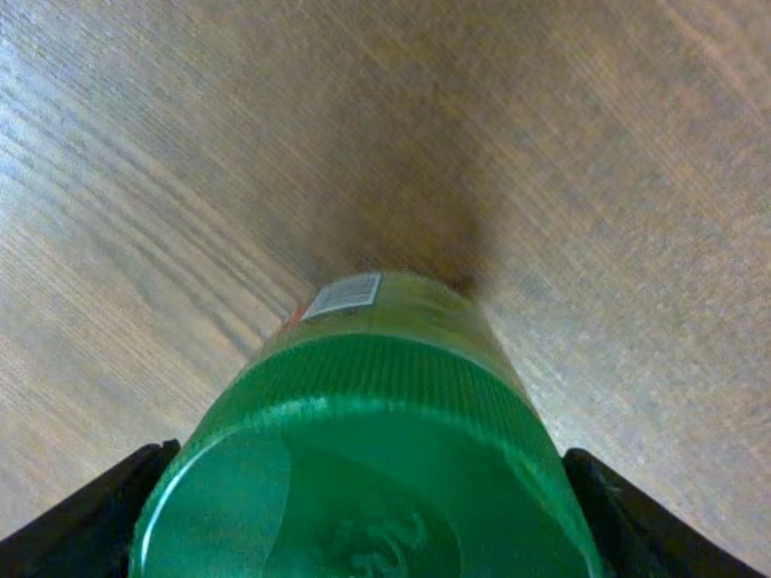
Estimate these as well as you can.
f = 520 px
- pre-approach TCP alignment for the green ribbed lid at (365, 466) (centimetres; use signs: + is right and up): 0.2, 0.8
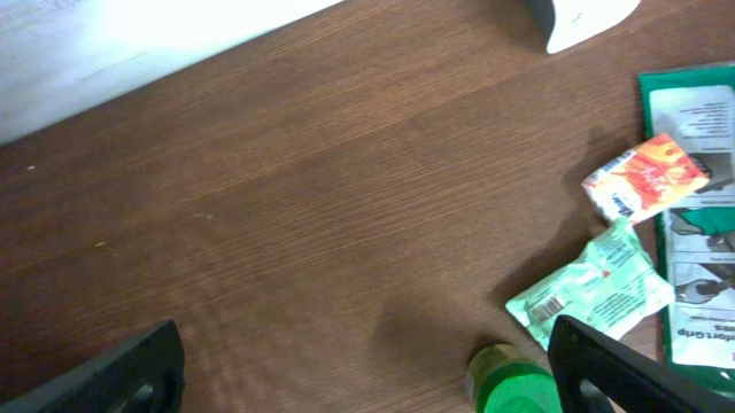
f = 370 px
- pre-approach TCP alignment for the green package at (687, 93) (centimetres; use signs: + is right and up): 29.6, 1.7
